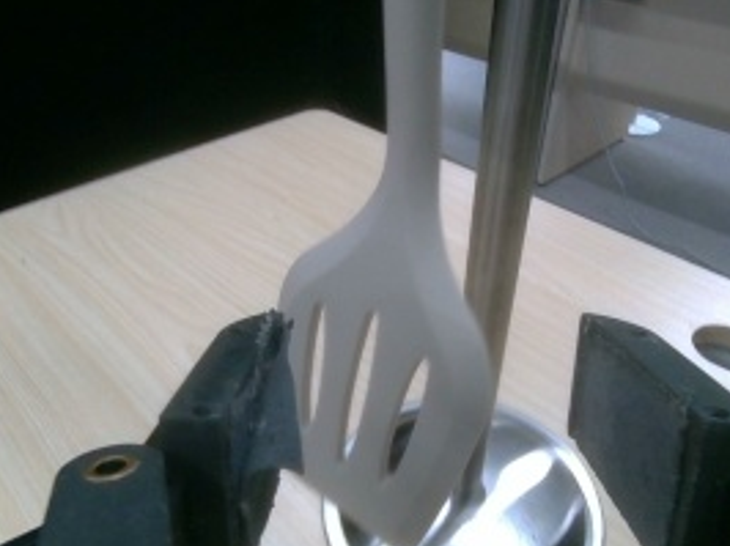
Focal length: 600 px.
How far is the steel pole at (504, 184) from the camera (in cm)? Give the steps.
True span ≈ 1.8 cm
Edge pixels: (476, 181), (530, 188)
Span in pixels = sqrt((530 - 476)^2 + (188 - 181)^2) = 54 px
Depth = focal length * true span / span in pixels = 600 * 1.8 / 54 = 20.0 cm
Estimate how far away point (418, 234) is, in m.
0.161
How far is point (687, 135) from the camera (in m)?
2.247
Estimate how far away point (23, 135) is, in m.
0.704
